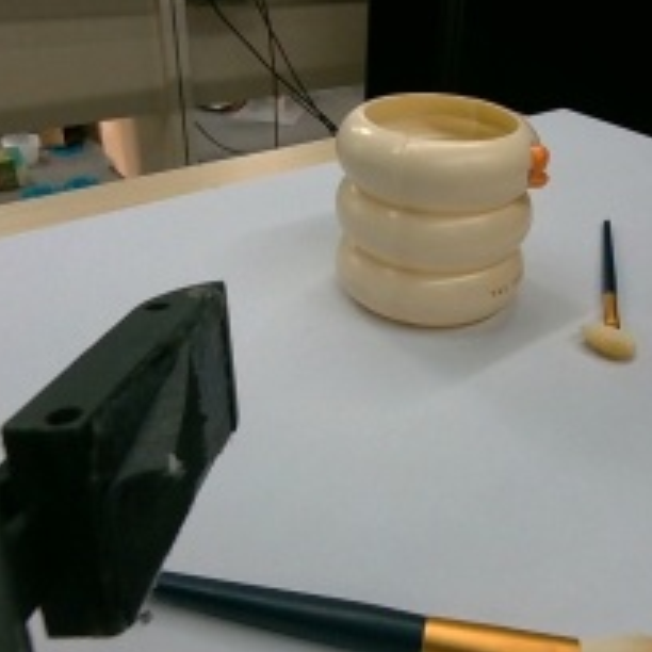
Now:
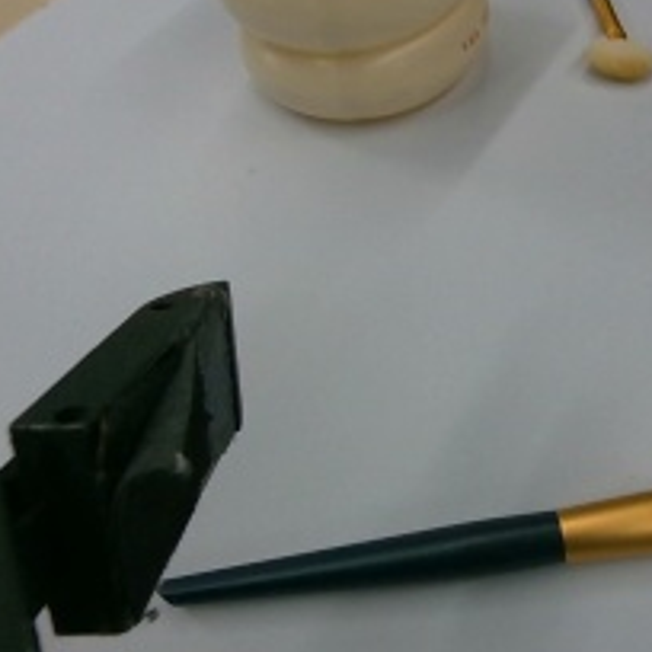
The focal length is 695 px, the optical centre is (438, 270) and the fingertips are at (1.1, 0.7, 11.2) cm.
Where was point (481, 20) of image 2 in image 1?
[512, 280]
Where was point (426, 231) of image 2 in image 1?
[418, 409]
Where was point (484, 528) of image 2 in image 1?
[376, 611]
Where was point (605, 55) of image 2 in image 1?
[597, 334]
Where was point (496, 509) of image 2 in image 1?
[395, 598]
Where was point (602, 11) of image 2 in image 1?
[608, 307]
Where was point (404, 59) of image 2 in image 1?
[447, 287]
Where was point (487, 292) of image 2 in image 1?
[445, 462]
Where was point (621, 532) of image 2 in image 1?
[472, 648]
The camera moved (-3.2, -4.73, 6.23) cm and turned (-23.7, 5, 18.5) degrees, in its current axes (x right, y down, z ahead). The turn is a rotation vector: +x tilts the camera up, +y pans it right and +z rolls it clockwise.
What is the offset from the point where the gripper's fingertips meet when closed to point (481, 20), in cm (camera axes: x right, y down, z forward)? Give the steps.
Same point in image 1: (512, 280)
Lens distortion: small
Corrected for the turn = (512, 280) rotated by (23.7, -5, -18.5) degrees = (405, -34)
Shift in x = 405 − 481 = -76 px
Pixels from centre = 405 − 438 = -33 px
Depth = (focal length × move right − pixels from centre × move ahead) / shift = (695 × (-3.2) − (-33) × 6.23) / (-76) = (-2224 − (-205.59)) / (-76) = -2018.41 / (-76) = 26.6 cm
Right of the camera = (x − centre x) × depth / focal length = (481 − 438) × 26.6 / 695 = 1.6 cm
Down from the camera = (y − centre y) × depth / focal length = (20 − 270) × 26.6 / 695 = -9.6 cm
From the fingertips = (right, down, depth) − fingertips = (1.6, -9.6, 26.6) − (1.1, 0.7, 11.2) = (0.5, -10.3, 15.4) cm
Between the fingers? no
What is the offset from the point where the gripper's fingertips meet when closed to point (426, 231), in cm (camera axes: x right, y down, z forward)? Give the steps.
Same point in image 1: (418, 409)
Lens distortion: small
Corrected for the turn = (418, 409) rotated by (23.7, -5, -18.5) degrees = (356, 131)
Shift in y = 131 − 231 = -100 px
Pixels from centre = 131 − 270 = -139 px
Depth = (focal length × move down − pixels from centre × move ahead) / shift = (695 × (-4.73) − (-139) × 6.23) / (-100) = (-3287.35 − (-865.97)) / (-100) = -2421.38 / (-100) = 24.2 cm
Right of the camera = (x − centre x) × depth / focal length = (426 − 438) × 24.2 / 695 = -0.4 cm
Down from the camera = (y − centre y) × depth / focal length = (231 − 270) × 24.2 / 695 = -1.4 cm
From the fingertips = (right, down, depth) − fingertips = (-0.4, -1.4, 24.2) − (1.1, 0.7, 11.2) = (-1.5, -2.1, 13.0) cm
Between the fingers? no
